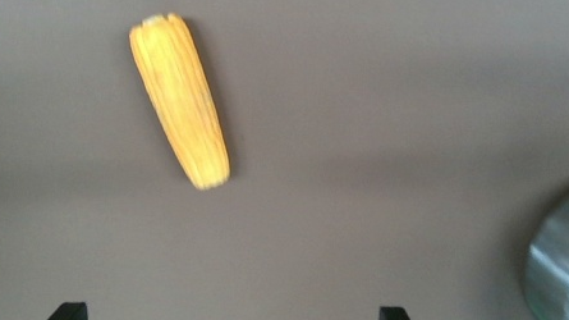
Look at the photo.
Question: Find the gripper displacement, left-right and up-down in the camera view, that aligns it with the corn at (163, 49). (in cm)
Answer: 7.4 left, then 10.3 up

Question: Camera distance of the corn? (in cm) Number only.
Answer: 40.3

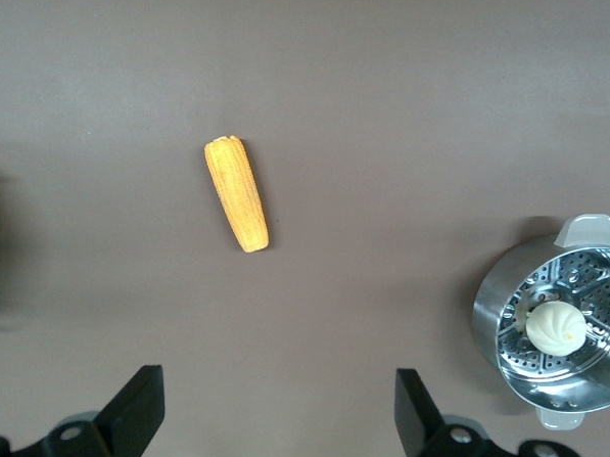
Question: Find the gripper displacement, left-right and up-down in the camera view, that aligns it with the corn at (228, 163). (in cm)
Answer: 8.7 left, then 10.9 up

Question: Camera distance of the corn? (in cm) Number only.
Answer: 49.7

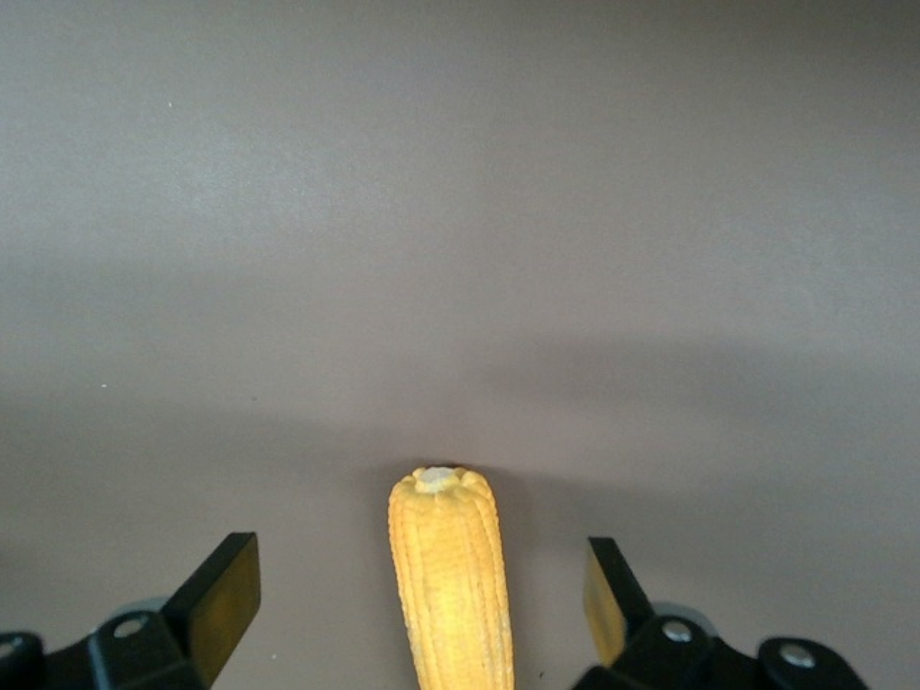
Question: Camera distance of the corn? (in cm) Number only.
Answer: 24.2

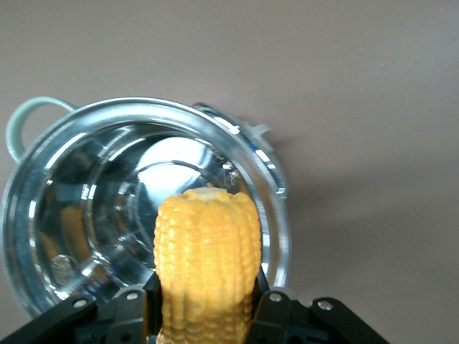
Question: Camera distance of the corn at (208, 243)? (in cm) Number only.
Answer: 11.6

